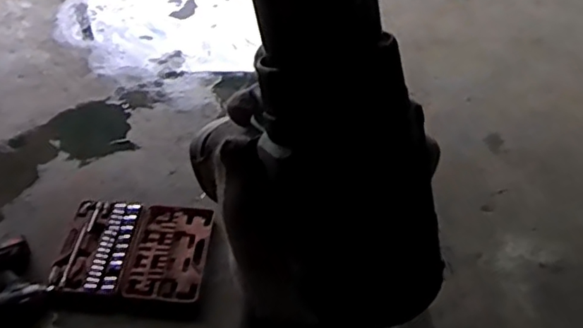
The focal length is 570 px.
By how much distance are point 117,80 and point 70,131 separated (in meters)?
0.364

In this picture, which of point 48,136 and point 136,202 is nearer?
point 136,202

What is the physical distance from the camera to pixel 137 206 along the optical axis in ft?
6.638

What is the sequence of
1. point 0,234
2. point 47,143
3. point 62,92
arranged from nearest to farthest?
point 0,234
point 47,143
point 62,92

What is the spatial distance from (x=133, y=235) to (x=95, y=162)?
0.421 metres

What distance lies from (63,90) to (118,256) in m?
1.029

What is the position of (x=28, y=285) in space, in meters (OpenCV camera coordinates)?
(-0.827, 0.383, 1.778)

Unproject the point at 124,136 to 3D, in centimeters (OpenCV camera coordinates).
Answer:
(-67.7, -11.0, 229.4)

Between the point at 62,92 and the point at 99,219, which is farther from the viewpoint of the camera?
the point at 62,92

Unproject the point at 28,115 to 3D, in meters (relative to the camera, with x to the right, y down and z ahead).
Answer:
(-1.133, -0.208, 2.437)

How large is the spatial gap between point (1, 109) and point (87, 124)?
1.354 feet

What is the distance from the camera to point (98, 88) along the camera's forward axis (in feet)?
8.406

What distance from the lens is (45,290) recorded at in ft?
5.863

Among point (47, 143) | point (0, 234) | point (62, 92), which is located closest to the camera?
point (0, 234)

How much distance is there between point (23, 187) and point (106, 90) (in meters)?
0.613

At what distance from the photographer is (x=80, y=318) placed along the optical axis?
70.08 inches

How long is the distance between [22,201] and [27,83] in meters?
0.768

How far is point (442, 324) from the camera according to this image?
1.778 metres

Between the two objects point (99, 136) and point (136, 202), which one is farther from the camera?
point (99, 136)

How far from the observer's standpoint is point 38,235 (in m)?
1.948

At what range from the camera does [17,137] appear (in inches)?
92.48

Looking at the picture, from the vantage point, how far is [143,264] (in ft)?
6.114

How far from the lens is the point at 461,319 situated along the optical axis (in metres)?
1.736
